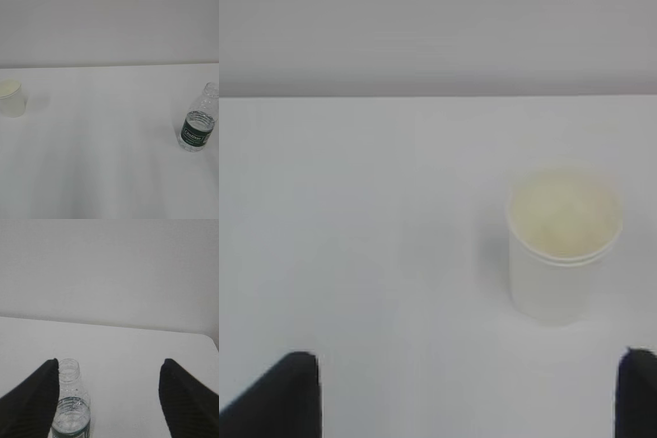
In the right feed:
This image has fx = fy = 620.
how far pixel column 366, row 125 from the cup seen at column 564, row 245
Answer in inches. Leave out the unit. 10
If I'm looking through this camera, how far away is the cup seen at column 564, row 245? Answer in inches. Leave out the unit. 13
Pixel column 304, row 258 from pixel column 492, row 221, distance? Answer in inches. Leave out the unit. 5
